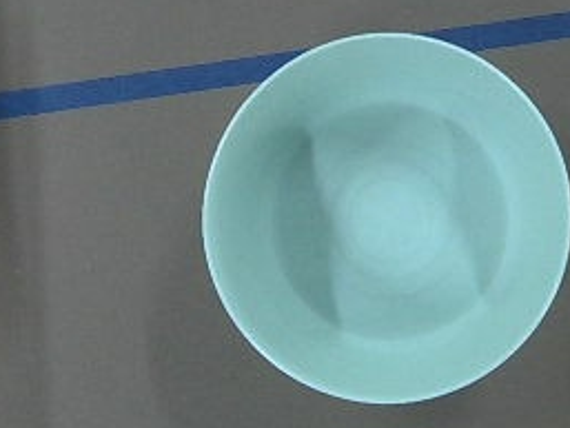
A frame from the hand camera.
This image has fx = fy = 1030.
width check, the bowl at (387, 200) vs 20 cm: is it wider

nope

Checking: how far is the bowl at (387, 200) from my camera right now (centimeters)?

37.1 cm

